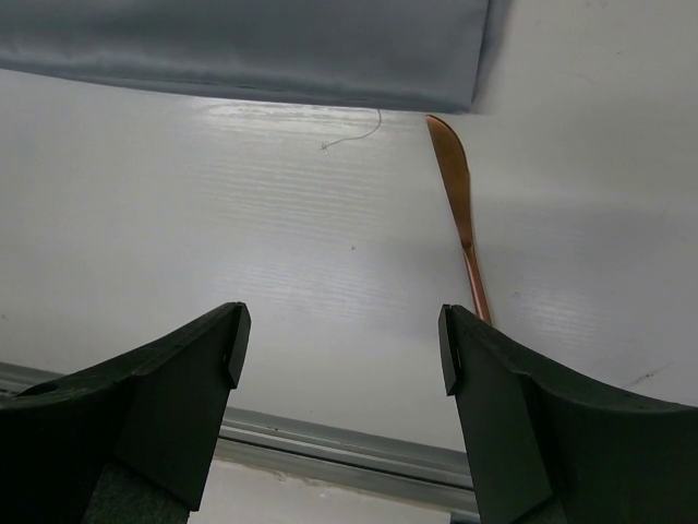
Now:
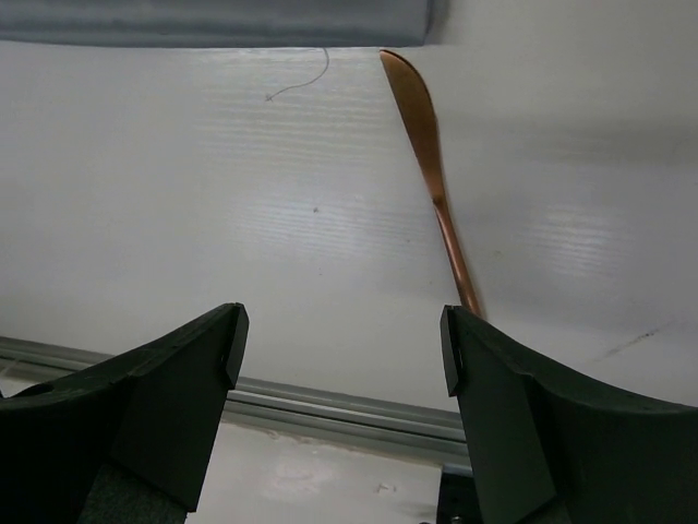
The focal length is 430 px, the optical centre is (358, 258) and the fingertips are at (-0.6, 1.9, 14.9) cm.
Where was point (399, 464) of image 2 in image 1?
[407, 510]
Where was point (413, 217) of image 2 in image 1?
[442, 258]
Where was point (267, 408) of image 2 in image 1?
[275, 451]
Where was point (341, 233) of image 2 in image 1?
[374, 269]
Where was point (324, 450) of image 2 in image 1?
[332, 493]
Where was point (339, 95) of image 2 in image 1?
[387, 149]
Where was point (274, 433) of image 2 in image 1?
[281, 475]
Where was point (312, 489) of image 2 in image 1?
out of view
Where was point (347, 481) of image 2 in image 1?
out of view
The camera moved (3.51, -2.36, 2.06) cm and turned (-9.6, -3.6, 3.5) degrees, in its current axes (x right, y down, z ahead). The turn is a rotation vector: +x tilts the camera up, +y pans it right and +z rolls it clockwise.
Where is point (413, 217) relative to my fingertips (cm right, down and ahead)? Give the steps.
In image 1: (442, 258)
Lens distortion: small
With the camera's turn undone = (442, 258) rotated by (9.6, 3.6, -3.5) degrees = (470, 179)
Parallax in x = 470 − 413 = 57 px
Pixels from centre = 470 − 358 = 112 px
Depth = (focal length × move right − pixels from centre × move ahead) ÷ parallax = (430 × 3.51 − 112 × 2.06) ÷ 57 = (1509.3 − 230.72) ÷ 57 = 1278.58 ÷ 57 = 22.4 cm
Right of the camera = (x − centre x) × depth ÷ focal length = (413 − 358) × 22.4 ÷ 430 = 2.9 cm
Down from the camera = (y − centre y) × depth ÷ focal length = (217 − 258) × 22.4 ÷ 430 = -2.1 cm
From the fingertips = (right, down, depth) − fingertips = (2.9, -2.1, 22.4) − (-0.6, 1.9, 14.9) = (3.5, -4.0, 7.5) cm
Would closing now pinch that exact spot? no
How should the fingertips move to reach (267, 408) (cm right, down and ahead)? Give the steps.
In image 1: (275, 451)
Lens distortion: small
With the camera's turn undone = (275, 451) rotated by (9.6, 3.6, -3.5) degrees = (316, 372)
Parallax in x = 316 − 267 = 49 px
Pixels from centre = 316 − 358 = -42 px
Depth = (focal length × move right − pixels from centre × move ahead) ÷ parallax = (430 × 3.51 − (-42) × 2.06) ÷ 49 = (1509.3 − (-86.52)) ÷ 49 = 1595.82 ÷ 49 = 32.6 cm
Right of the camera = (x − centre x) × depth ÷ focal length = (267 − 358) × 32.6 ÷ 430 = -6.9 cm
Down from the camera = (y − centre y) × depth ÷ focal length = (408 − 258) × 32.6 ÷ 430 = 11.4 cm
From the fingertips = (right, down, depth) − fingertips = (-6.9, 11.4, 32.6) − (-0.6, 1.9, 14.9) = (-6.3, 9.5, 17.7) cm
Would closing now pinch that exact spot? no
